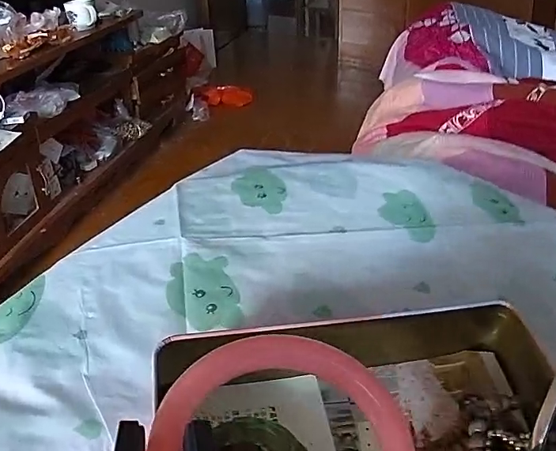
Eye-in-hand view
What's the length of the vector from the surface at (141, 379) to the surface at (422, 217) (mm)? roughly 255mm
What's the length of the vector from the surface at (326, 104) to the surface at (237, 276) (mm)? roughly 2213mm
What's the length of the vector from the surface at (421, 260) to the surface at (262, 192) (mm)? roughly 135mm
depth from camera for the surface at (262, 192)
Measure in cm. roughly 38.9cm
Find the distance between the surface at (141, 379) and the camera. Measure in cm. roughly 23.9cm
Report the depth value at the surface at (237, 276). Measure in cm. roughly 31.2cm
